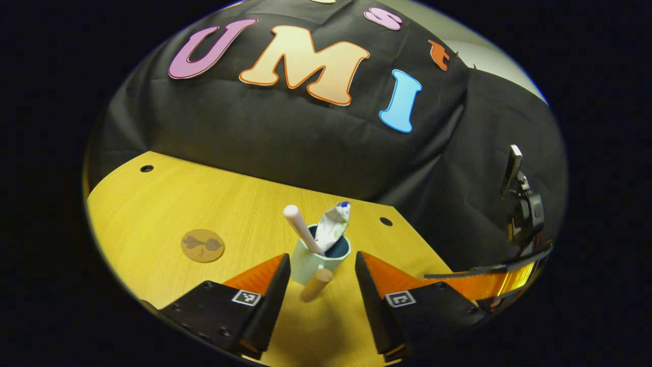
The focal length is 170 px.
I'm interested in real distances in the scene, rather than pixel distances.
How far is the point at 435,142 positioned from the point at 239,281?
880 millimetres

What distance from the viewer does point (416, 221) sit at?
74.2 centimetres

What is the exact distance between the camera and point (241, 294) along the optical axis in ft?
0.21

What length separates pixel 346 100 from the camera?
0.46 m

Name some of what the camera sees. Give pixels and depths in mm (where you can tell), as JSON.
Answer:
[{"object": "round brown coaster", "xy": [202, 245], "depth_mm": 223}, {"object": "crumpled white toothpaste tube", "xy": [334, 224]}, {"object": "pink toothbrush", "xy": [301, 228], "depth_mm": 158}, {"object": "pale cup", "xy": [311, 265], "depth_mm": 214}, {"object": "wooden side handle", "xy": [316, 285]}, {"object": "yellow wooden desktop", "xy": [153, 204]}]

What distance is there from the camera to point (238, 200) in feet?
1.33

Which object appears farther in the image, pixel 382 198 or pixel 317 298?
pixel 382 198

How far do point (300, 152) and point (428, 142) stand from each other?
23.45 inches

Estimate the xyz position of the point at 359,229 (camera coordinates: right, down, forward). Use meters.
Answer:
(0.110, 0.158, 0.506)

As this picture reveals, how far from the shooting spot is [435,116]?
568 mm

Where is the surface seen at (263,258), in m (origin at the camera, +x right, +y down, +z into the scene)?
(-0.121, 0.160, 0.272)

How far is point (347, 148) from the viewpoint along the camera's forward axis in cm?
56.7

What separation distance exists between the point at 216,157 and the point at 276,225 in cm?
34.2

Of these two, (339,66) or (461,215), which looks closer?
(339,66)

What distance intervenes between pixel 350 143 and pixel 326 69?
306 mm

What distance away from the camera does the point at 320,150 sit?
21.55 inches

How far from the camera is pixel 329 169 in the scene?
1.972 ft

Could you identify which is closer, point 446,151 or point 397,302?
point 397,302
